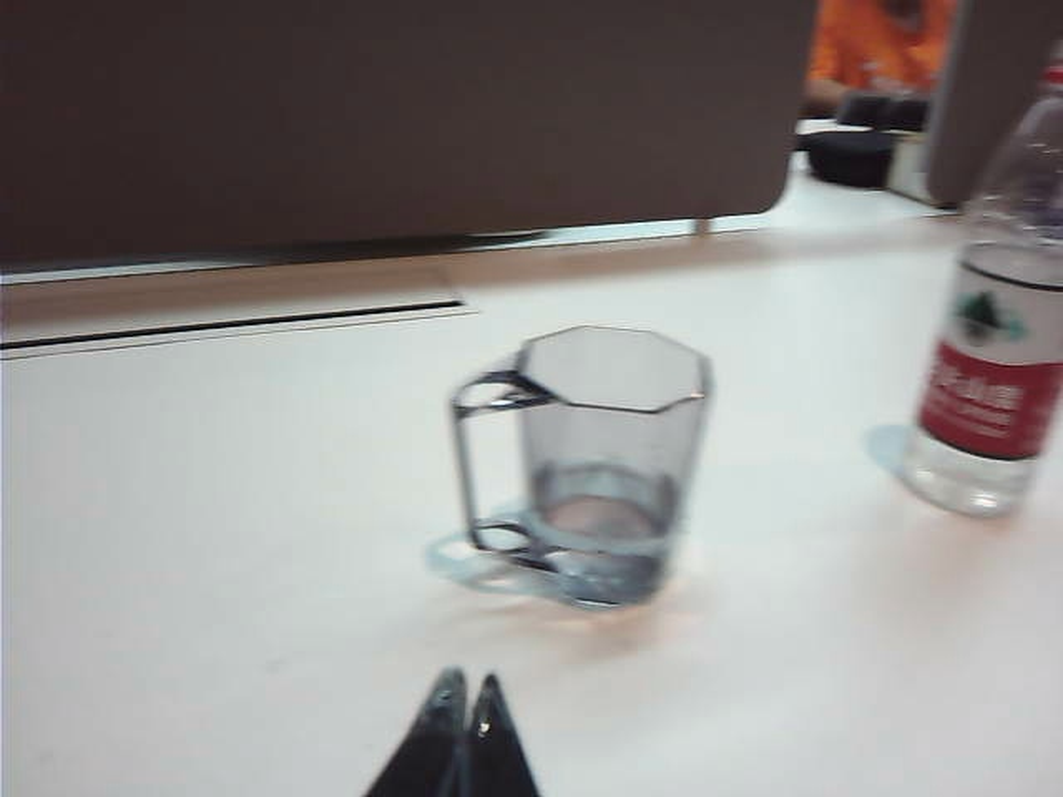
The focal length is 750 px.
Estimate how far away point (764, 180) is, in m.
0.83
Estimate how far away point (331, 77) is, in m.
0.62
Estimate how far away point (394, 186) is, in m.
0.68
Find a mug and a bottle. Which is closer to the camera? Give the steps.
Mug: at (592, 543), depth ≈ 30.9 cm
Bottle: at (994, 381), depth ≈ 36.5 cm
Comparison: 30.9 < 36.5
Answer: mug
